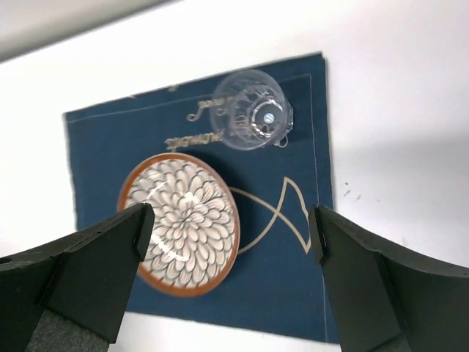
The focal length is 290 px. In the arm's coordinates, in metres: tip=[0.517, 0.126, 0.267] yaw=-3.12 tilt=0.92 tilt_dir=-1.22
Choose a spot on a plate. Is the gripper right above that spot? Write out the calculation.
Plate: at (194, 242)
Spot straight below the gripper: (310, 185)
Gap right in the image ≈ -0.169 m
Gap up in the image ≈ -0.089 m
Image right, in the arm's axes = (cos(yaw), sin(yaw)) = (cos(-3.12), sin(-3.12)) = (-1.000, -0.022)
Image up, in the arm's axes = (-sin(yaw), cos(yaw)) = (0.022, -1.000)
Move = gap right · image right + gap up · image up = -0.169 · (-1.000, -0.022) + (-0.089) · (0.022, -1.000) = (0.167, 0.093) m
New position = tip + move = (0.517, 0.126) + (0.167, 0.093) = (0.684, 0.219) m
Distance to move = √(0.167² + 0.093²) = 0.191 m
Lined up (within 0.02 m)? 0.191 ≥ 0.02, so no
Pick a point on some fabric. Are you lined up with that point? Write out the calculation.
Fabric: at (272, 291)
Spot straight below the gripper: (310, 185)
Gap right in the image ≈ -0.050 m
Gap up in the image ≈ -0.148 m
Image right, in the arm's axes = (cos(yaw), sin(yaw)) = (cos(-3.12), sin(-3.12)) = (-1.000, -0.022)
Image up, in the arm's axes = (-sin(yaw), cos(yaw)) = (0.022, -1.000)
Move = gap right · image right + gap up · image up = -0.050 · (-1.000, -0.022) + (-0.148) · (0.022, -1.000) = (0.047, 0.149) m
New position = tip + move = (0.517, 0.126) + (0.047, 0.149) = (0.564, 0.275) m
Distance to move = √(0.047² + 0.149²) = 0.156 m
Lined up (within 0.02 m)? 0.156 ≥ 0.02, so no
